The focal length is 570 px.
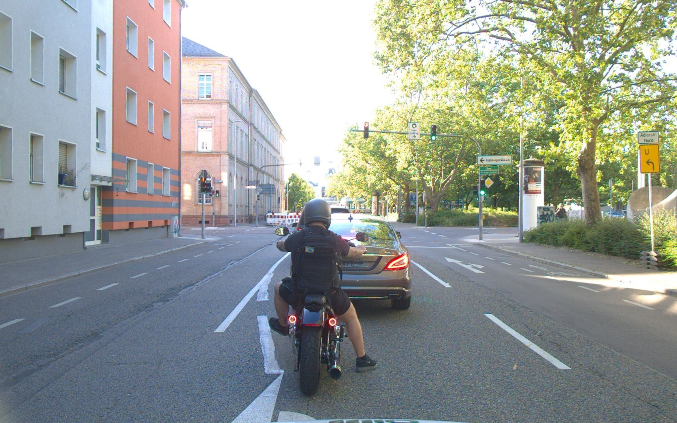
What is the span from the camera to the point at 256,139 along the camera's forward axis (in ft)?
211

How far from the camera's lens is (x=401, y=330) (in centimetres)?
736

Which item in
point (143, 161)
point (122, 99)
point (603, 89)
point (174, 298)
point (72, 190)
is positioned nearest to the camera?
point (174, 298)

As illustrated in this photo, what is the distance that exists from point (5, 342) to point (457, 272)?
10.2 metres

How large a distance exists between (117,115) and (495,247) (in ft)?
53.5

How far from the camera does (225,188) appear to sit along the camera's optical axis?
48059 millimetres

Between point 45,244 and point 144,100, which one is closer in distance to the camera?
point 45,244

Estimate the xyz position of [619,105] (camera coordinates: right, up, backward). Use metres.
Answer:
(10.13, 3.59, -20.93)

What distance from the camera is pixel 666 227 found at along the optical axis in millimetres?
15524

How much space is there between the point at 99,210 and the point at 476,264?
14132mm

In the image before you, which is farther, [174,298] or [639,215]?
[639,215]

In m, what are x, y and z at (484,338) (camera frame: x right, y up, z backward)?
(1.71, -1.51, -6.93)

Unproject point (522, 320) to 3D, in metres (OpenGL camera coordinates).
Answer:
(2.54, -1.53, -8.11)

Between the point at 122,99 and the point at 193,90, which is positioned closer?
the point at 122,99

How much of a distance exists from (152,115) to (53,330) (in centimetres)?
2061

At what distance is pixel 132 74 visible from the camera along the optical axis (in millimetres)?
23769

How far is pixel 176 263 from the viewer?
54.8 feet

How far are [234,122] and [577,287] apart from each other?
141ft

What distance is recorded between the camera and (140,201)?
24.8 meters

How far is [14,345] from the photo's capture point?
6694mm

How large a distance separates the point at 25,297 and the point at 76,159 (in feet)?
30.6

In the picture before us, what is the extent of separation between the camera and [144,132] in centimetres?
2529

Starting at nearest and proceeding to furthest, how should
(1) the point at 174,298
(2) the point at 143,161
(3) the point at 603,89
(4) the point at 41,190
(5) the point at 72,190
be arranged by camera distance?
(1) the point at 174,298, (4) the point at 41,190, (5) the point at 72,190, (3) the point at 603,89, (2) the point at 143,161
